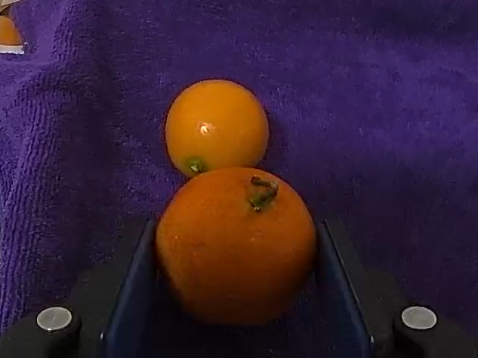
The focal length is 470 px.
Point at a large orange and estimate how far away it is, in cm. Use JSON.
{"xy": [235, 243], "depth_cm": 10.1}
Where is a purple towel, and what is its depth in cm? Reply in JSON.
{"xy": [433, 114], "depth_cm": 19.6}
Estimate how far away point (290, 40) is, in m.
0.207
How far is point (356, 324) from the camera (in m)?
0.077
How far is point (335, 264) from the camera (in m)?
0.095
